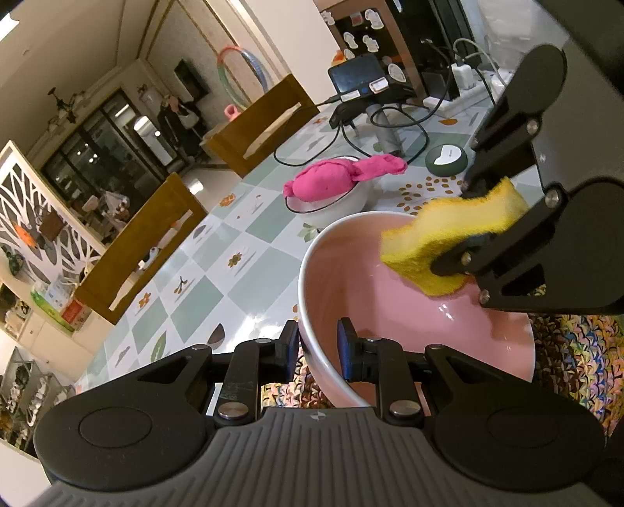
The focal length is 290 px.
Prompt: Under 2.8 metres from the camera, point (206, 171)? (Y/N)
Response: N

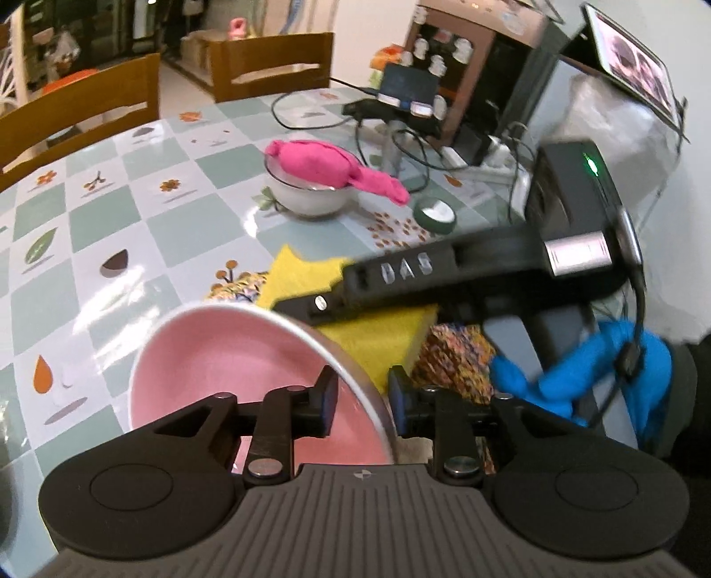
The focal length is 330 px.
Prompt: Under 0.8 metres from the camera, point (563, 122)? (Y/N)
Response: Y

